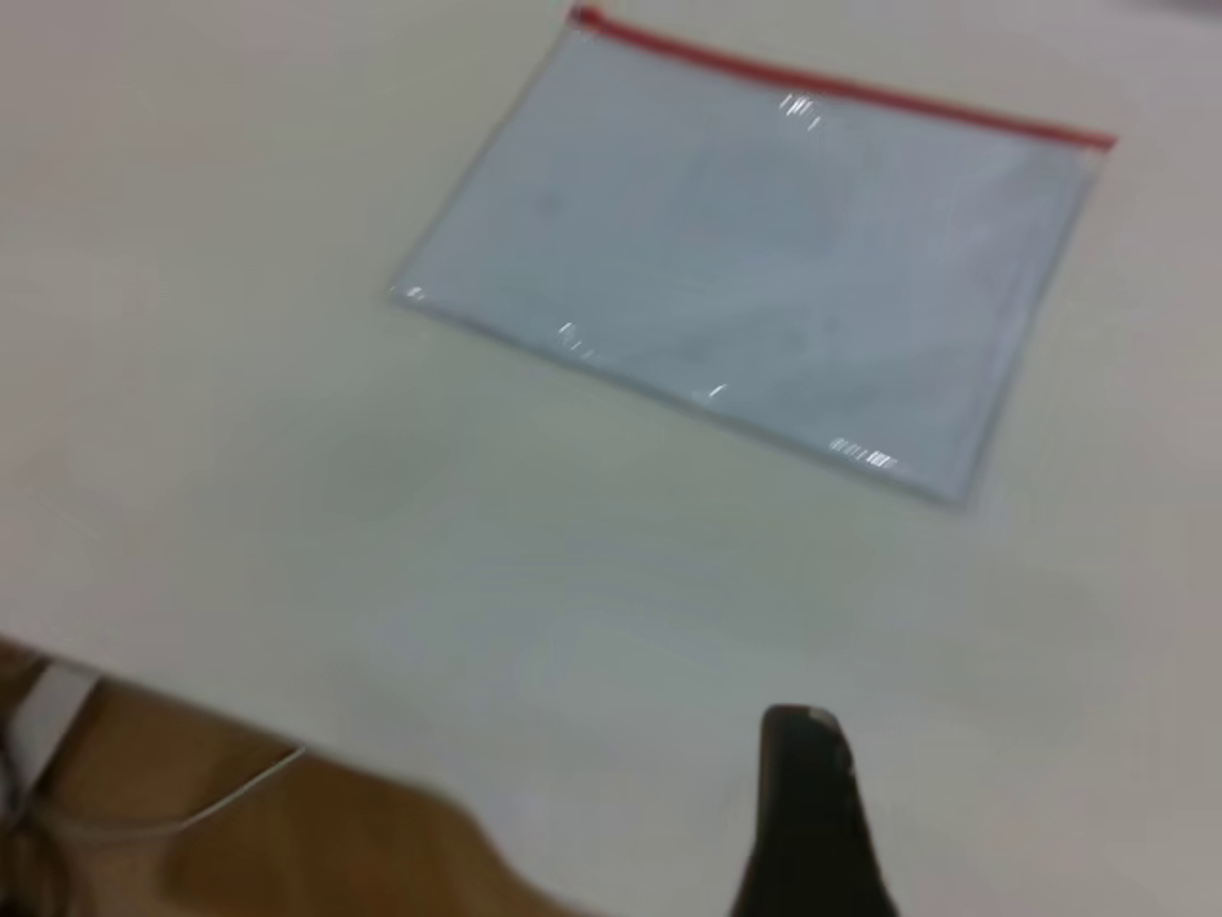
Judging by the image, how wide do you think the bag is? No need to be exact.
Probably around 12 inches.
